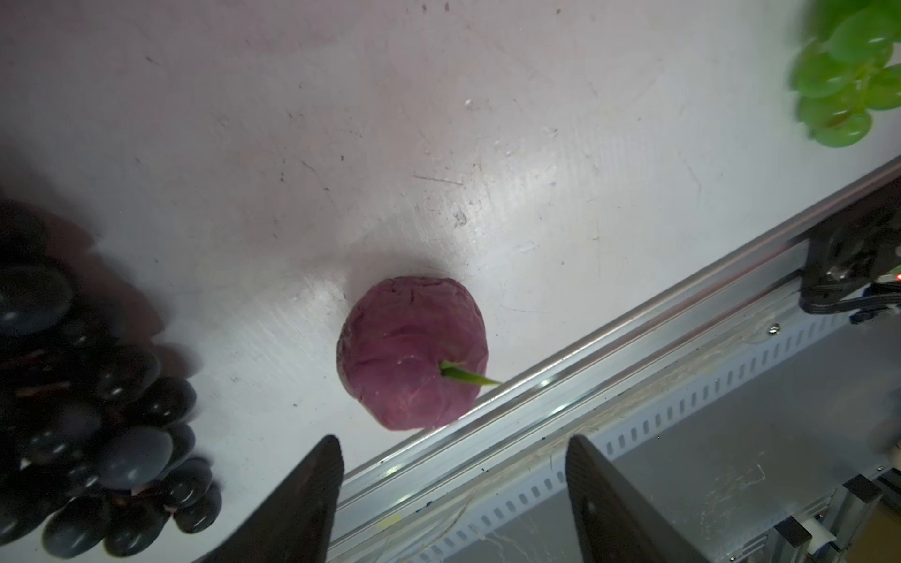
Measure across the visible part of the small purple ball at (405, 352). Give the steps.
Real size ≈ 5.5 cm
Endpoints: (336, 356), (487, 349)
Size in the image = sqrt((487 - 336)^2 + (356 - 349)^2) = 151 px
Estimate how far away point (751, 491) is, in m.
0.37
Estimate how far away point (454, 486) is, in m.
0.22
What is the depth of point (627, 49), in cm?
12.8
